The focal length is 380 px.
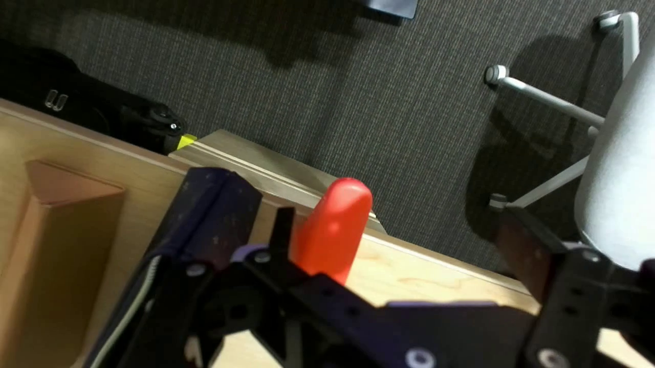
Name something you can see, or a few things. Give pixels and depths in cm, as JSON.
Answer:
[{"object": "light wood desk", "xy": [440, 271], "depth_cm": 33.2}, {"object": "orange blocks", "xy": [335, 230], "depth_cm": 27.3}]

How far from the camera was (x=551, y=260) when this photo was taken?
0.13 meters

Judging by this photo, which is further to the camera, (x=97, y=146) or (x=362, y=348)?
(x=97, y=146)

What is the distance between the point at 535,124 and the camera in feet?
3.65

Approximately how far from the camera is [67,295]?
0.27 metres

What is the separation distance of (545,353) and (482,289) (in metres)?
0.29

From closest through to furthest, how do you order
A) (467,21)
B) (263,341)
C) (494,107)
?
(263,341) → (467,21) → (494,107)

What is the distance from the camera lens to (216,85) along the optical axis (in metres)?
1.00

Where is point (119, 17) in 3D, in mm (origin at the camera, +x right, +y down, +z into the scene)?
(-523, -419, 935)

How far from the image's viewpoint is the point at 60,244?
24.0 centimetres

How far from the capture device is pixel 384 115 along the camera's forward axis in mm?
1062

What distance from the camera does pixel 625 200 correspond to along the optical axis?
67.3cm

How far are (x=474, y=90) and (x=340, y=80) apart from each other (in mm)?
385

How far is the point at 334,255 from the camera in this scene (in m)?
0.28

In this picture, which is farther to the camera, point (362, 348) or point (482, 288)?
point (482, 288)

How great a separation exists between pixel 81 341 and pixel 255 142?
77.7 centimetres

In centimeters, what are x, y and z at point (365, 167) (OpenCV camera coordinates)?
(10.4, -5.2, 109.4)

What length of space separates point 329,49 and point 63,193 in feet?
2.83
